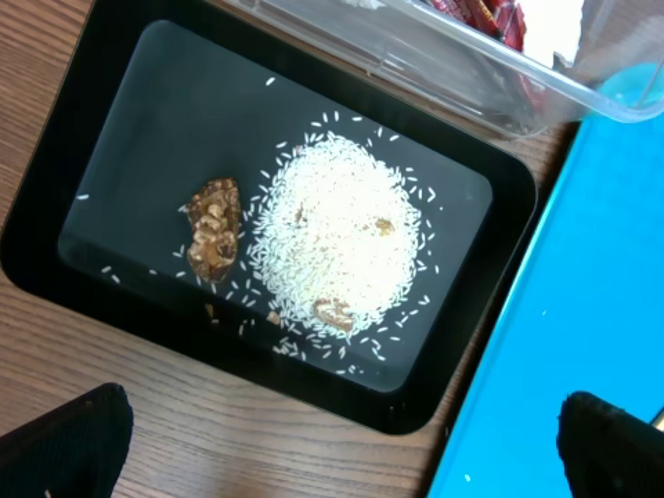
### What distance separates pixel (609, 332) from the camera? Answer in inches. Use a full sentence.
Pixel (609, 332) is at a depth of 12.5 inches.

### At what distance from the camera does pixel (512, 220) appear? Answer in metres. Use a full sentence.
Pixel (512, 220) has a depth from the camera of 0.278 metres.

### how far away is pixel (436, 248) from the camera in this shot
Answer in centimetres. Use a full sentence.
The distance between the lens and pixel (436, 248) is 30.1 centimetres.

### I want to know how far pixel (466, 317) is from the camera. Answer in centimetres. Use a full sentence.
The depth of pixel (466, 317) is 29.8 centimetres.

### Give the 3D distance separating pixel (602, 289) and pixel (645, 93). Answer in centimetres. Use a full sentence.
As the crow flies, pixel (602, 289) to pixel (645, 93) is 15.8 centimetres.

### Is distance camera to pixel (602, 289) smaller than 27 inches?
yes

